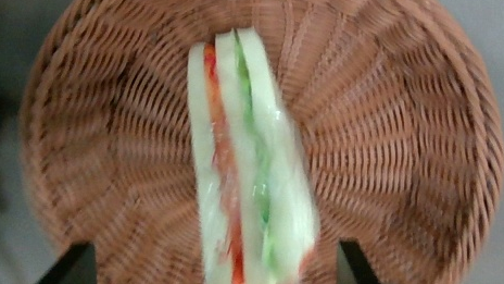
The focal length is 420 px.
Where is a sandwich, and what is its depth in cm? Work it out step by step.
Position in the image: (247, 167)
Endpoints: (195, 173), (303, 163)
Apparent size = sqrt((303 - 195)**2 + (173 - 163)**2) = 108 px
Actual size ~ 5.6 cm
Depth = focal length * actual size / apparent size = 420 * 5.6 / 108 = 21.8 cm
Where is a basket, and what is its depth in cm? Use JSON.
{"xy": [405, 91], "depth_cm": 28.1}
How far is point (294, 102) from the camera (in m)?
0.286
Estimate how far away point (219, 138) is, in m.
0.220
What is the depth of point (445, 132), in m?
0.265
